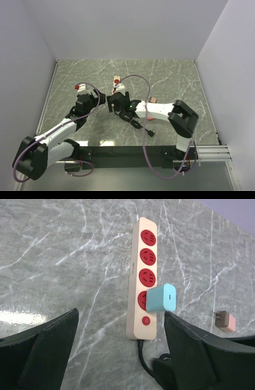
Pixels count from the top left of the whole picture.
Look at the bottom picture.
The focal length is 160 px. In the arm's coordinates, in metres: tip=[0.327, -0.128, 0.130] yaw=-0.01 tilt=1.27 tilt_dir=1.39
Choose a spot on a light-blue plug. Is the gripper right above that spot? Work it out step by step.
Light-blue plug: at (160, 298)
Where the gripper would land: (88, 327)
Offset right in the image ≈ 0.089 m
Offset up in the image ≈ 0.044 m
Image right, in the arm's axes = (cos(yaw), sin(yaw)) = (cos(-0.01), sin(-0.01)) = (1.000, -0.010)
Image up, in the arm's axes = (-sin(yaw), cos(yaw)) = (0.010, 1.000)
Move = offset right × image right + offset up × image up = 0.089 × (1.000, -0.010) + 0.044 × (0.010, 1.000) = (0.089, 0.043) m
New position = tip + move = (0.327, -0.128) + (0.089, 0.043) = (0.416, -0.085) m
Distance to move = √(0.089² + 0.043²) = 0.099 m
Lined up (within 0.02 m)? 0.099 ≥ 0.02, so no
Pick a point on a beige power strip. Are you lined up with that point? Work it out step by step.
Beige power strip: at (135, 271)
Where the gripper would land: (88, 327)
Offset right in the image ≈ 0.071 m
Offset up in the image ≈ 0.107 m
Image right, in the arm's axes = (cos(yaw), sin(yaw)) = (cos(-0.01), sin(-0.01)) = (1.000, -0.010)
Image up, in the arm's axes = (-sin(yaw), cos(yaw)) = (0.010, 1.000)
Move = offset right × image right + offset up × image up = 0.071 × (1.000, -0.010) + 0.107 × (0.010, 1.000) = (0.072, 0.106) m
New position = tip + move = (0.327, -0.128) + (0.072, 0.106) = (0.399, -0.022) m
Distance to move = √(0.072² + 0.106²) = 0.128 m
Lined up (within 0.02 m)? 0.128 ≥ 0.02, so no
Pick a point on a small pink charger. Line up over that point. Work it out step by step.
Small pink charger: at (224, 321)
Where the gripper would land: (88, 327)
Offset right in the image ≈ 0.324 m
Offset up in the image ≈ 0.038 m
Image right, in the arm's axes = (cos(yaw), sin(yaw)) = (cos(-0.01), sin(-0.01)) = (1.000, -0.010)
Image up, in the arm's axes = (-sin(yaw), cos(yaw)) = (0.010, 1.000)
Move = offset right × image right + offset up × image up = 0.324 × (1.000, -0.010) + 0.038 × (0.010, 1.000) = (0.324, 0.035) m
New position = tip + move = (0.327, -0.128) + (0.324, 0.035) = (0.651, -0.093) m
Distance to move = √(0.324² + 0.035²) = 0.326 m
Lined up before the move (within 0.02 m)? 0.326 ≥ 0.02, so no
